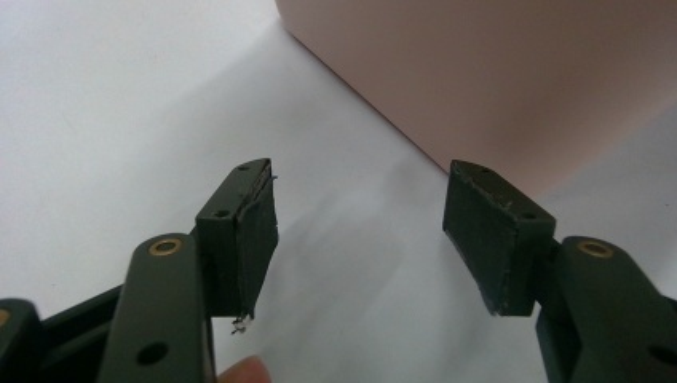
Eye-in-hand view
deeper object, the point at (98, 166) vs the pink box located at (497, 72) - The point at (98, 166).
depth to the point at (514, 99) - 9.1 cm.
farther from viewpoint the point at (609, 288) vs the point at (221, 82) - The point at (221, 82).
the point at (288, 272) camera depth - 12.4 cm.
